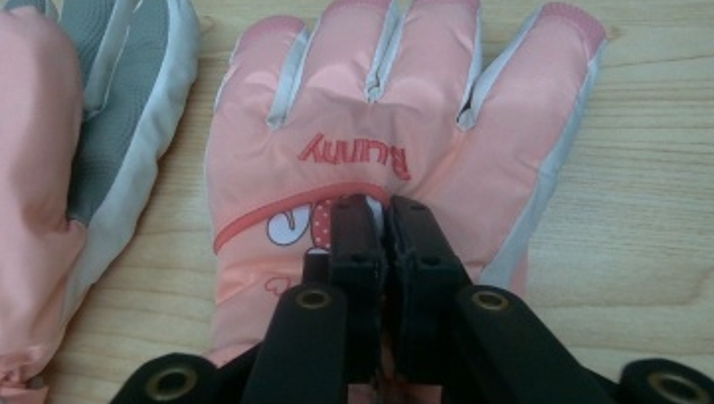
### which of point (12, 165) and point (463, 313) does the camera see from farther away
Point (12, 165) lies farther out.

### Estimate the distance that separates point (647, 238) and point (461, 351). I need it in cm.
My estimate is 11.0 cm.

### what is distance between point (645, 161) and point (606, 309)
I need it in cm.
Best guess: 5.7 cm.

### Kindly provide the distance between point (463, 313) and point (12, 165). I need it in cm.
My estimate is 11.7 cm.

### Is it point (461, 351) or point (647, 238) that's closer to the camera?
That's point (461, 351).

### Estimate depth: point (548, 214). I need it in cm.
Around 14.9 cm.

